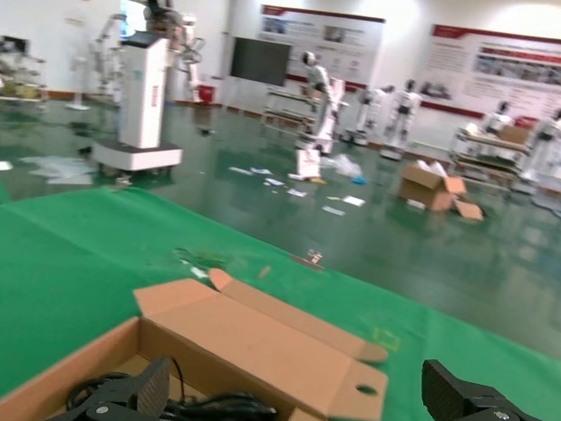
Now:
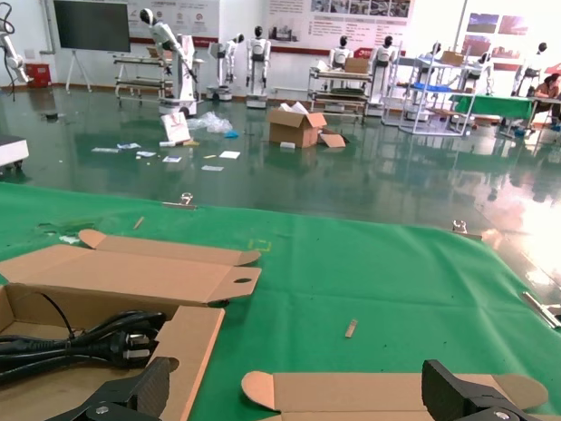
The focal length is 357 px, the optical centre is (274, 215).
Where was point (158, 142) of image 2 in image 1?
[287, 173]
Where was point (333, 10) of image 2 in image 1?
[498, 73]
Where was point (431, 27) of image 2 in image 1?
out of view
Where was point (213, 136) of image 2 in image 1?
[340, 178]
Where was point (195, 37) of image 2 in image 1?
[346, 82]
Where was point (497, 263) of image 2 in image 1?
out of view
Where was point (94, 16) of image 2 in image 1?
[262, 53]
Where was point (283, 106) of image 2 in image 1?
[420, 163]
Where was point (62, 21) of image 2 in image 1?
[236, 54]
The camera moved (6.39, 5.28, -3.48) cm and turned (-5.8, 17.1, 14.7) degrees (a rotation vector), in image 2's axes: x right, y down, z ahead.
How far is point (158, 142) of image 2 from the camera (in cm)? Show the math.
In image 1: (287, 173)
Lens distortion: small
Without the rotation = (287, 173) rotated by (5.8, -17.1, -14.7) degrees = (162, 146)
Disparity in x = 162 - 158 = 4 px, too small to triangulate
Estimated depth ≈ 392.0 cm
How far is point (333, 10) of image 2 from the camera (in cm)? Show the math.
In image 1: (498, 73)
Lens distortion: small
Without the rotation = (498, 73) rotated by (5.8, -17.1, -14.7) degrees = (335, 12)
Disparity in x = 335 - 333 = 2 px, too small to triangulate
Estimated depth ≈ 540.6 cm
